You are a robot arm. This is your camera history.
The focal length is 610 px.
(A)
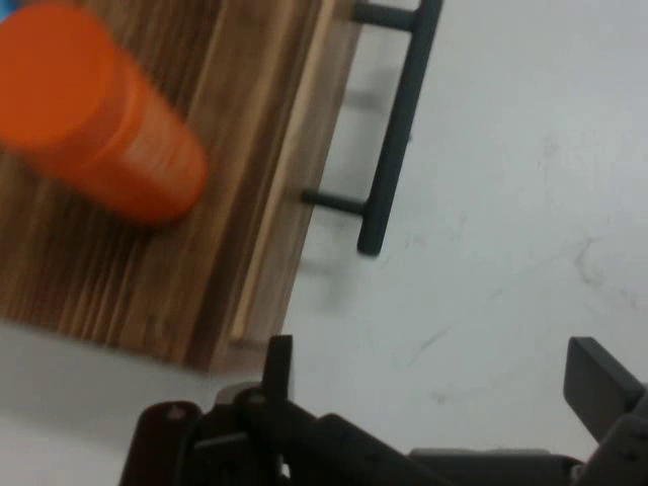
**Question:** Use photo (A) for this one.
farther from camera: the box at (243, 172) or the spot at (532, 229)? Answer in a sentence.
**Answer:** Ranking the box at (243, 172) and the spot at (532, 229) by depth, the farther comes out as the spot at (532, 229).

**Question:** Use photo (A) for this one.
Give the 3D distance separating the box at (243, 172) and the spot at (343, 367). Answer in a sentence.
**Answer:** Taking depth into account, the box at (243, 172) and the spot at (343, 367) are 6.8 inches apart.

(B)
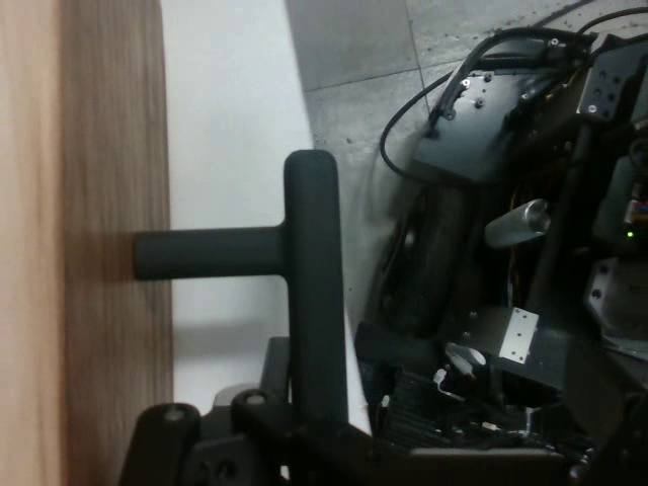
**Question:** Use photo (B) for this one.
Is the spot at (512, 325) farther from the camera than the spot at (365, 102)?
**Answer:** No.

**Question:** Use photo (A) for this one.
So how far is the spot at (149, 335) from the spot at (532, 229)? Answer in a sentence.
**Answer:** Taking depth into account, the spot at (149, 335) and the spot at (532, 229) are 10.5 inches apart.

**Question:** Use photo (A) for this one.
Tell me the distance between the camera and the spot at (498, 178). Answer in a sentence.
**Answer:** The spot at (498, 178) lies at roughly 17.3 inches from the camera.

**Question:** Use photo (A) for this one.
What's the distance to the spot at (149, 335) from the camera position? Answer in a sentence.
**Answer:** The camera's distance to the spot at (149, 335) comes out to 12.0 inches.

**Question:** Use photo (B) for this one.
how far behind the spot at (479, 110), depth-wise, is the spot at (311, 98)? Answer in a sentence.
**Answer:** From the camera, the spot at (311, 98) is more distant than the spot at (479, 110) by 6.0 inches.

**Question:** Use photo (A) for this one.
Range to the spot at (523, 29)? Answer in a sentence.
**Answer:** Seen from the camera, the spot at (523, 29) lies at a depth of 18.1 inches.

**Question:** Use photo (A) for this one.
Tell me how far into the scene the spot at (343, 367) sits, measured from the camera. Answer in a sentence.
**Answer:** The distance from the camera to the spot at (343, 367) is 16.6 inches.

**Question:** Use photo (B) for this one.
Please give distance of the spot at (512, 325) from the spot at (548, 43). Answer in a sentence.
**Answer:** Measured point to point, the spot at (512, 325) and the spot at (548, 43) are 13.8 inches apart.

